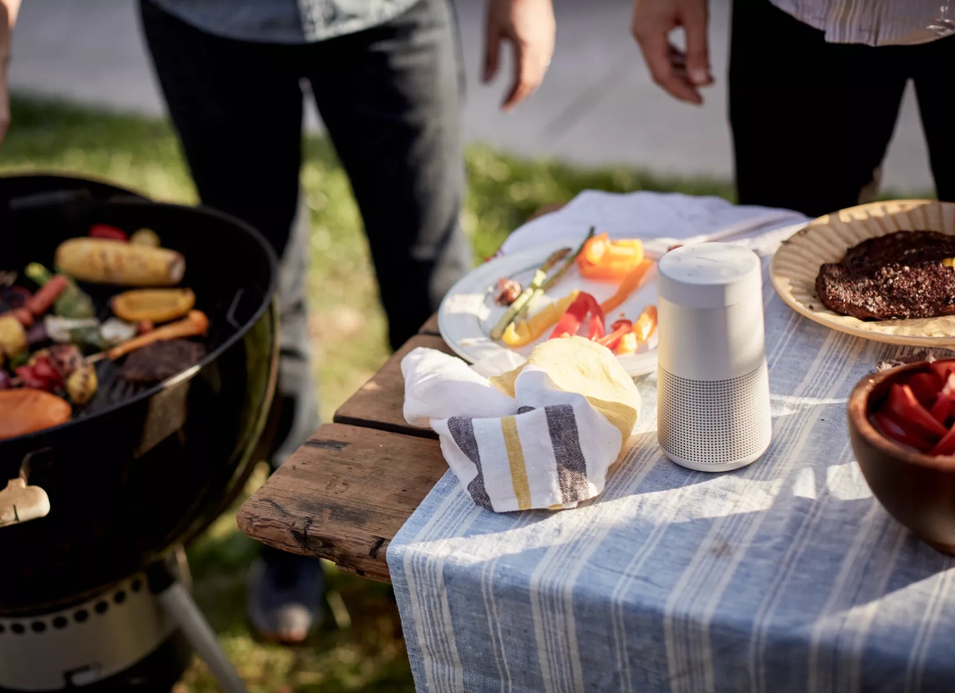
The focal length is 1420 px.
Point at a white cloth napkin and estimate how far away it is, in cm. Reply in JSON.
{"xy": [659, 222], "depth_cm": 141.9}
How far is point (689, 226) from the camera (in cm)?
140.2
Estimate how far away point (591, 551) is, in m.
1.036
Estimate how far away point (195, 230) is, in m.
1.562
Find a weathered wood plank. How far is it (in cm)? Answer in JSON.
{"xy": [344, 496], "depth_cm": 112.9}
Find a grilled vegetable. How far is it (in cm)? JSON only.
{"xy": [119, 263], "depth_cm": 151.9}
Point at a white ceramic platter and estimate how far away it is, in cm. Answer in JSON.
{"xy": [521, 265], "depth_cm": 136.9}
